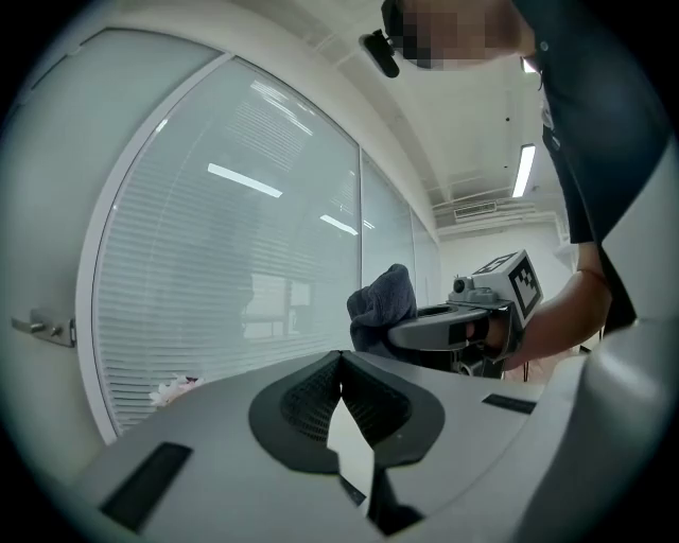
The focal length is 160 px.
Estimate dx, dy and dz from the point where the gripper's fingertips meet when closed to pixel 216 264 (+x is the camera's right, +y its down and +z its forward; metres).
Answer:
(-0.376, -0.083, 0.306)

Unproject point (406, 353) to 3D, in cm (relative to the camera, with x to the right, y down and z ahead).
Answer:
(6.5, 7.7, 13.8)

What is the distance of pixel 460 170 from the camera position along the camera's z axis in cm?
206.0

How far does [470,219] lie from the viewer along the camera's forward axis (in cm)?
269.6

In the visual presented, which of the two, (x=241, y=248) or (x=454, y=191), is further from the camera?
(x=454, y=191)

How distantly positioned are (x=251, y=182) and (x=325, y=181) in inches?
15.75

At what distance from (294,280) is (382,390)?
586 millimetres

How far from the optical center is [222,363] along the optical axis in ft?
1.288

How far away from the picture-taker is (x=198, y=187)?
365mm

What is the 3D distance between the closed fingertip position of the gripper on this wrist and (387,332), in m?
0.048

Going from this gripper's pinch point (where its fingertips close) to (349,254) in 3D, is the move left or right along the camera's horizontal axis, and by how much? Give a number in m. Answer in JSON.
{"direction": "right", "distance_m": 0.050}

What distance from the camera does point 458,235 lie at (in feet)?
10.233

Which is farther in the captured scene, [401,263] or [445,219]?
[445,219]

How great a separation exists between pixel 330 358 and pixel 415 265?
5.946ft

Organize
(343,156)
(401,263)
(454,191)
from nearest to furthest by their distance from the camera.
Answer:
1. (343,156)
2. (401,263)
3. (454,191)

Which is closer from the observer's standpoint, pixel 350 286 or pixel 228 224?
pixel 228 224

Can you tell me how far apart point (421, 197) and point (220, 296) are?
9.572 ft

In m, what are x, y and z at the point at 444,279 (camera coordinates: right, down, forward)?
(2.205, 0.110, 3.019)

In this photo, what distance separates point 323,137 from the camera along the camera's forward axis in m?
0.786

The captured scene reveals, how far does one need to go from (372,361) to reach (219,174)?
653mm

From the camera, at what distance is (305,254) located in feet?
2.173

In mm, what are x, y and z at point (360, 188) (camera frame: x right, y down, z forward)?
(144, -588, 1011)

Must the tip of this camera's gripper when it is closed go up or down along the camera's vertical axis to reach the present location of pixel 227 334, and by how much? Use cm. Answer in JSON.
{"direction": "down", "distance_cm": 13.4}

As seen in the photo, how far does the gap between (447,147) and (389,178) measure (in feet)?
4.997

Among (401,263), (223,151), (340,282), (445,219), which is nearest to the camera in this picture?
(223,151)

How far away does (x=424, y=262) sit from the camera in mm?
2017

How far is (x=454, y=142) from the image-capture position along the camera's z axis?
65.39 inches
